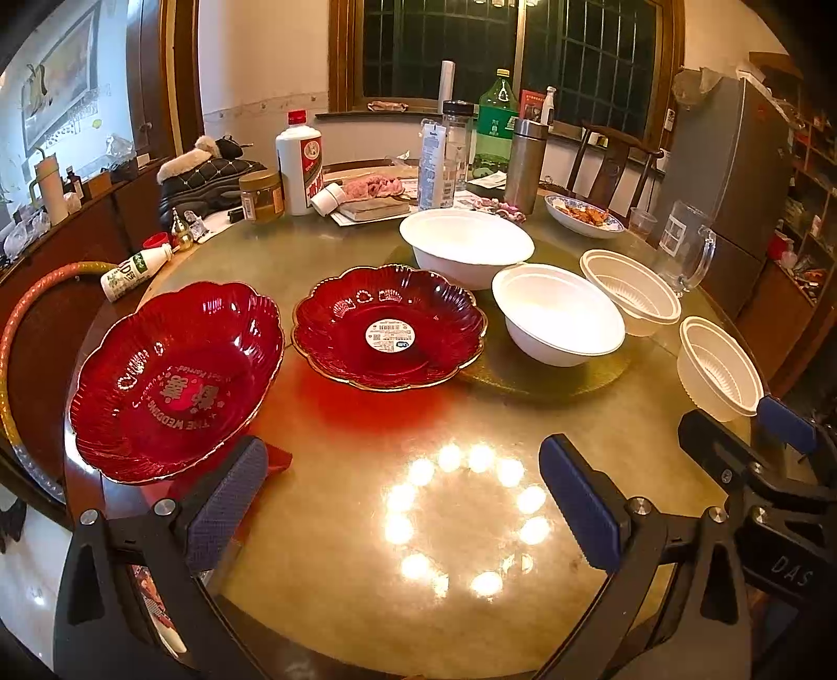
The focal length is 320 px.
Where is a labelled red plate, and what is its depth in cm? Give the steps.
Location: (391, 327)
Endpoints: (294, 327), (486, 327)
Span in pixels = 486 − 294 = 192 px
Physical span ≈ 16.0 cm
Distance = focal length × physical span / span in pixels = 320 × 16.0 / 192 = 26.7 cm
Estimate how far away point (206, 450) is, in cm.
19.6
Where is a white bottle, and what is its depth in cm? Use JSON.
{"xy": [301, 143], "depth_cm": 41.9}
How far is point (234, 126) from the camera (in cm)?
135.0
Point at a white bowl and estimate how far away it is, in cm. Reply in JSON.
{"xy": [559, 317], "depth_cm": 30.5}
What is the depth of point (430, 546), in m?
0.190
